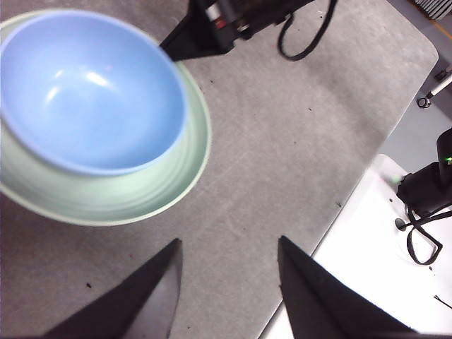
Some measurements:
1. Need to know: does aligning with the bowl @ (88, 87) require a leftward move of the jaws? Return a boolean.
True
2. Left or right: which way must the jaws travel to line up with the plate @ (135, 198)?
Left
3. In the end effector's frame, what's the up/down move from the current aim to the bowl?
3.9 centimeters up
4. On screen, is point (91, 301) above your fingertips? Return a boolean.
False
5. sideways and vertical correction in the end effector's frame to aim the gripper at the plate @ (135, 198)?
8.5 centimeters left / 5.1 centimeters down
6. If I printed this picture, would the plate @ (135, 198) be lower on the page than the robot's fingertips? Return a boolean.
False
